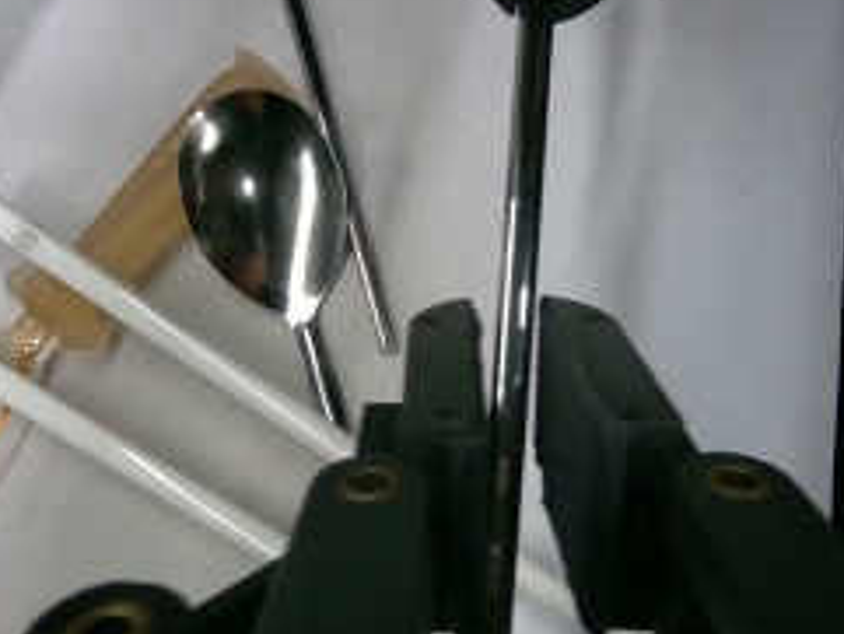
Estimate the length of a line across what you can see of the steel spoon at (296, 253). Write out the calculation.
True size ~ 2.9 cm
Edge pixels: (229, 283), (351, 230)
Size in the image = sqrt((351 - 229)**2 + (283 - 230)**2) = 133 px
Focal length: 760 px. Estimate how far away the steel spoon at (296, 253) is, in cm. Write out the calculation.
Distance from the camera = focal length * true size / size in the image = 760 * 2.9 / 133 = 16.6 cm
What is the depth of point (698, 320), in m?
0.167
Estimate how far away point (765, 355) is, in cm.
16.3
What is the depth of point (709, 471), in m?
0.070
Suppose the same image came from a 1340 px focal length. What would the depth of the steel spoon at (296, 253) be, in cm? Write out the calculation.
Distance from the camera = focal length * true size / size in the image = 1340 * 2.9 / 133 = 29.2 cm
